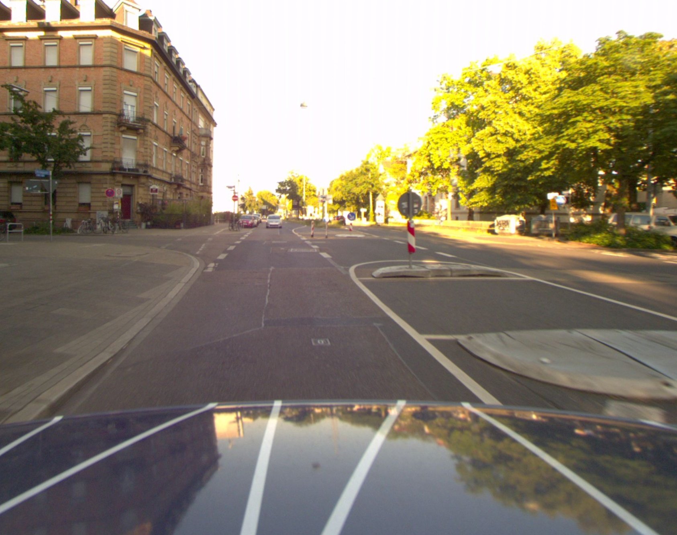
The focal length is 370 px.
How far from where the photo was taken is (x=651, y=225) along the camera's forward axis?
23.4m

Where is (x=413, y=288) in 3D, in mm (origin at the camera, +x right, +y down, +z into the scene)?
(1485, 410, 8246)

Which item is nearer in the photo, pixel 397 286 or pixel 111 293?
pixel 111 293

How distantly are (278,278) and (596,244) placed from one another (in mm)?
20894

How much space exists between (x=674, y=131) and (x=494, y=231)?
50.2 feet

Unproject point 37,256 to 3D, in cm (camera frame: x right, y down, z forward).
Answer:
(-966, -28, 1033)

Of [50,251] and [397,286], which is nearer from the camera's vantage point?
[397,286]

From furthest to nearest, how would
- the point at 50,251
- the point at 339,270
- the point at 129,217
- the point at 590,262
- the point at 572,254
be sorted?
1. the point at 129,217
2. the point at 572,254
3. the point at 590,262
4. the point at 50,251
5. the point at 339,270

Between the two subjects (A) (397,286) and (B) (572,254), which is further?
(B) (572,254)

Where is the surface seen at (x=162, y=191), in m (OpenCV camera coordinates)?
(-16.11, -6.79, 30.49)

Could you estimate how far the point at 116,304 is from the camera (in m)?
6.07

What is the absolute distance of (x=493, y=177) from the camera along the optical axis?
34639 mm

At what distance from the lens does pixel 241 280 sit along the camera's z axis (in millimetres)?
8889

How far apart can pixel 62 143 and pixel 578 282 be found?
104ft

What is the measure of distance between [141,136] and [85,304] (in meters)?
25.9

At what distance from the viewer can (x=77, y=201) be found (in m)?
24.9

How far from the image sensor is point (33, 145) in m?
20.6

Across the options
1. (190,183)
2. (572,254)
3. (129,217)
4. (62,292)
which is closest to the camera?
(62,292)

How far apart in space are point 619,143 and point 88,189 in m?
34.7

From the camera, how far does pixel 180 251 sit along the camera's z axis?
14653 millimetres

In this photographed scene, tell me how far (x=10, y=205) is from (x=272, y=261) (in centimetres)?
2663

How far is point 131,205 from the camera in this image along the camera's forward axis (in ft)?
88.8

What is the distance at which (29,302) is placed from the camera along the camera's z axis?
215 inches
